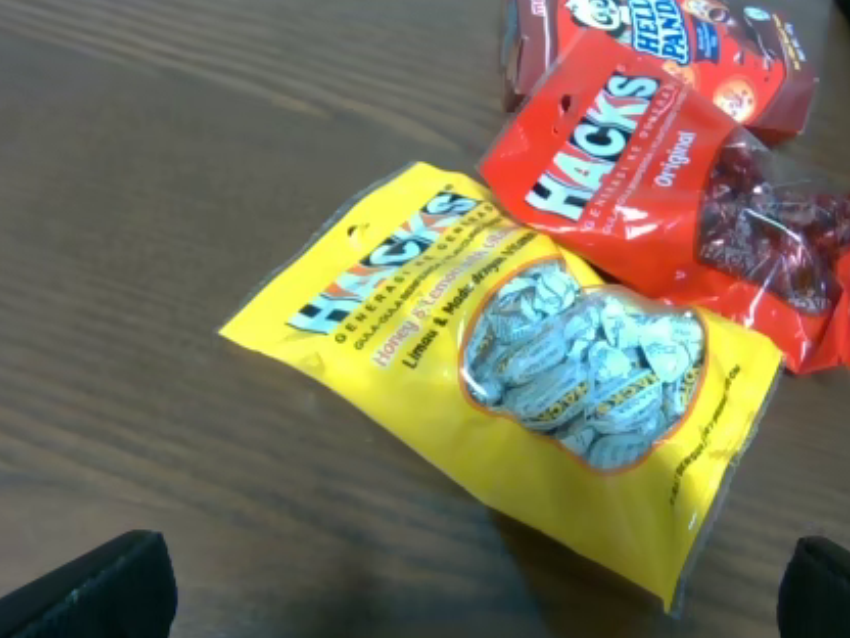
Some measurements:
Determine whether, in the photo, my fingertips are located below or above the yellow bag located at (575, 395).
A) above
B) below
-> B
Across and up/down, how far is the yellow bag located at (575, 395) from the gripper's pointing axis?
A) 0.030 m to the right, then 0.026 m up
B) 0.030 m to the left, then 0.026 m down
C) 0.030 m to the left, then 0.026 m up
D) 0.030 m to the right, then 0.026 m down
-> D
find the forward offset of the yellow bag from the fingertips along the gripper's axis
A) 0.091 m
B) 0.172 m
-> A
